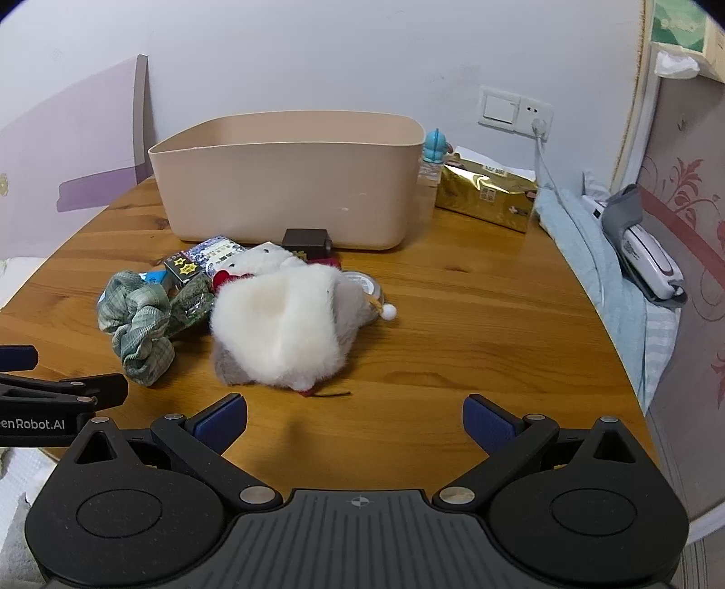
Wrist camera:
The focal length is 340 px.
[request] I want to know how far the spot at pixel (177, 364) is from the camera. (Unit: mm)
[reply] 233 millimeters
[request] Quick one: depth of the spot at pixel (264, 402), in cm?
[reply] 21.5 centimeters
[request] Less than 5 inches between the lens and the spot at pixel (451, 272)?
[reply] Nope
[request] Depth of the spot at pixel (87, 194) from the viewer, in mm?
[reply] 656 millimeters
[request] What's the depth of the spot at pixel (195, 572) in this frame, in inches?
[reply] 1.4 inches
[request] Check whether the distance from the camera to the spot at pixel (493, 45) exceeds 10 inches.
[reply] Yep
